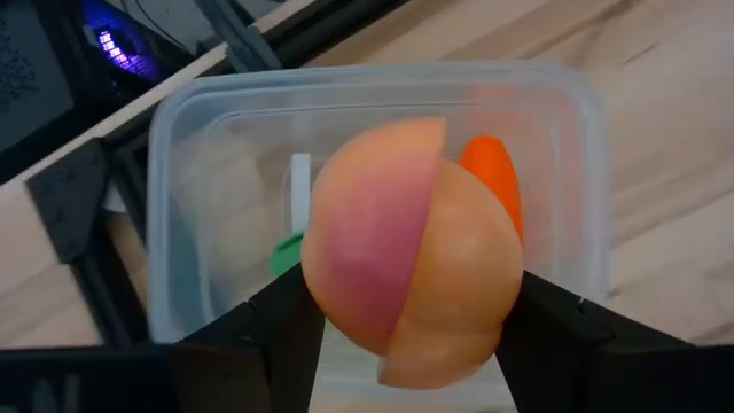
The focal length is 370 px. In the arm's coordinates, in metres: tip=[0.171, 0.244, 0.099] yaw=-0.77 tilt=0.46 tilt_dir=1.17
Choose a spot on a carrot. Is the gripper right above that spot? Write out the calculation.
Carrot: pixel (485, 160)
Spot straight below the gripper: (403, 274)
Offset right in the picture ≈ 0.035 m
Offset up in the picture ≈ 0.050 m
Picture right, in the arm's axes = (cos(yaw), sin(yaw)) = (cos(-0.77), sin(-0.77)) = (0.718, -0.696)
Picture up, in the arm's axes = (-sin(yaw), cos(yaw)) = (0.696, 0.718)
Move = offset right * picture right + offset up * picture up = 0.035 * (0.718, -0.696) + 0.050 * (0.696, 0.718) = (0.060, 0.012) m
New position = tip + move = (0.171, 0.244) + (0.060, 0.012) = (0.231, 0.256) m
Length of the move = sqrt(0.060^2 + 0.012^2) = 0.061 m
Lined up (within 0.02 m)? 0.061 >= 0.02, so no
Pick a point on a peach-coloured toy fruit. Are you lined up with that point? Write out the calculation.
Peach-coloured toy fruit: pixel (411, 254)
Spot straight below the gripper: (403, 274)
Offset right in the picture ≈ 0.005 m
Offset up in the picture ≈ 0.008 m
Picture right, in the arm's axes = (cos(yaw), sin(yaw)) = (cos(-0.77), sin(-0.77)) = (0.718, -0.696)
Picture up, in the arm's axes = (-sin(yaw), cos(yaw)) = (0.696, 0.718)
Move = offset right * picture right + offset up * picture up = 0.005 * (0.718, -0.696) + 0.008 * (0.696, 0.718) = (0.009, 0.002) m
New position = tip + move = (0.171, 0.244) + (0.009, 0.002) = (0.180, 0.246) m
Length of the move = sqrt(0.009^2 + 0.002^2) = 0.009 m
Lined up (within 0.02 m)? 0.009 < 0.02, so yes
